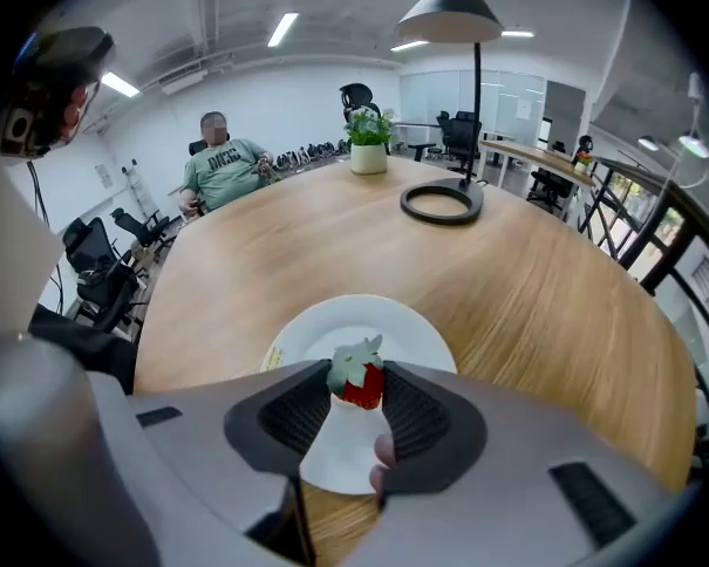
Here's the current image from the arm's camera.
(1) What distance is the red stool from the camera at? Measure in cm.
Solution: Not found.
